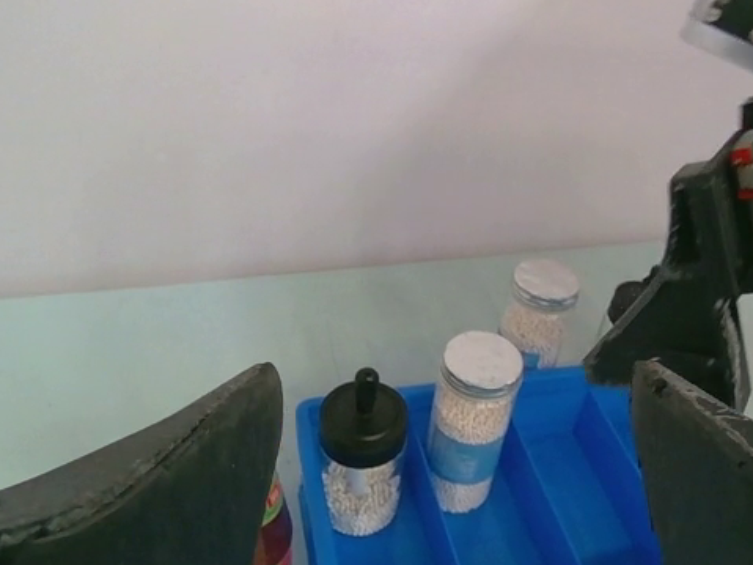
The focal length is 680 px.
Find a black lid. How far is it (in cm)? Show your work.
Position in the image: (363, 413)
Endpoints: (330, 392), (395, 457)
Apparent size = sqrt((395 - 330)**2 + (457 - 392)**2) = 92 px
Real size ~ 6.3 cm
Distance from the camera = focal length * real size / apparent size = 680 * 6.3 / 92 = 46.6 cm
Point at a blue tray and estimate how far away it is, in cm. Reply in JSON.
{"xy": [563, 540], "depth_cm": 48.1}
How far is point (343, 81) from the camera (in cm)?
64.0
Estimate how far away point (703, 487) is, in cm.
10.5
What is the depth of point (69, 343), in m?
0.62
